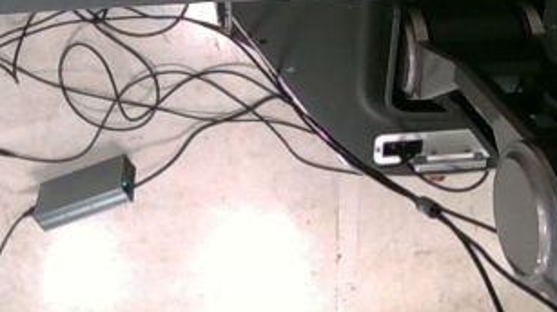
**how long the small grey box in real life
Reply in plain English.**
Around 0.22 m, longest side.

